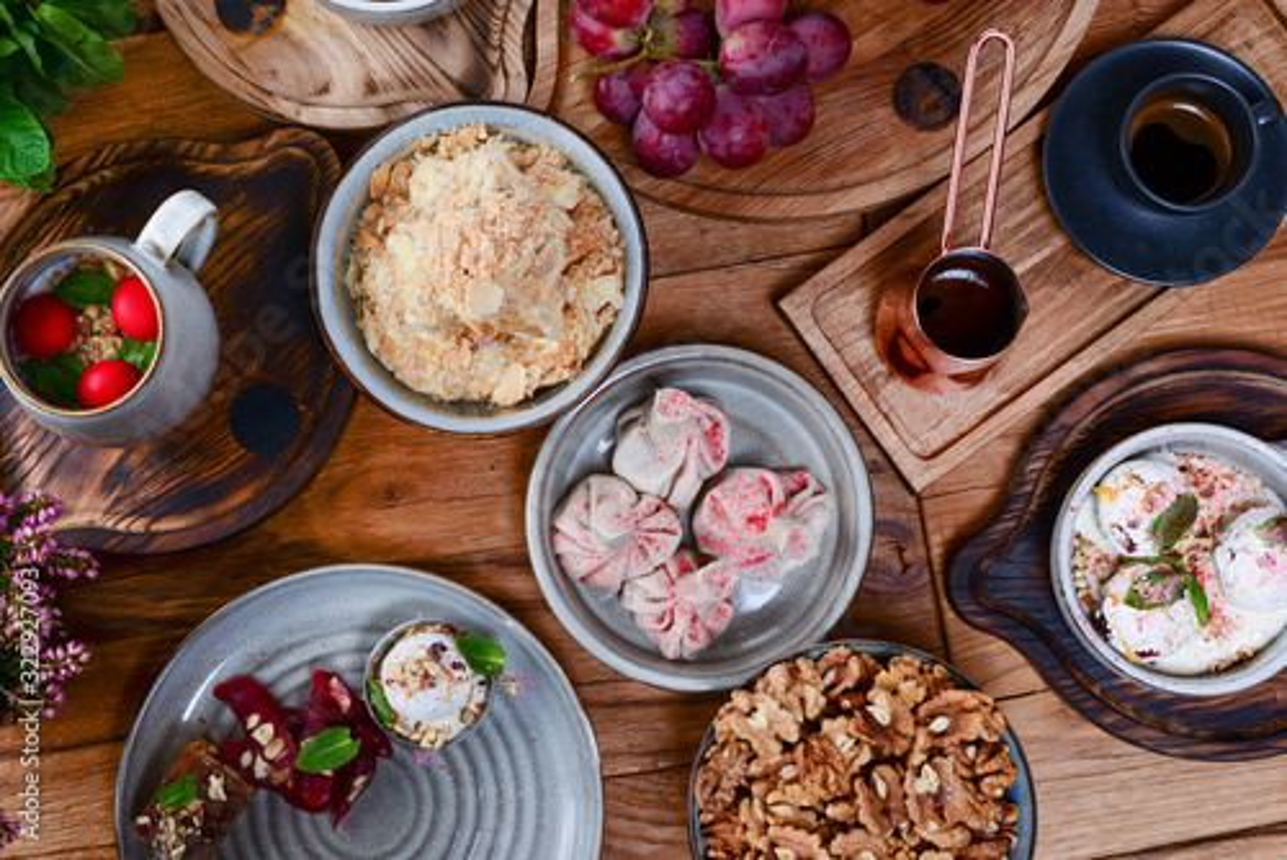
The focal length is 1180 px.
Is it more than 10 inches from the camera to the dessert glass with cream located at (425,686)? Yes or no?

yes

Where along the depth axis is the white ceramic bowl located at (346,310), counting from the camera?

Around 53.7 centimetres.

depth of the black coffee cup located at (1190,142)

Estimated at 57.6 centimetres.

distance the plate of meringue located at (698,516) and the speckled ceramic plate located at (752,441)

~5.0 centimetres

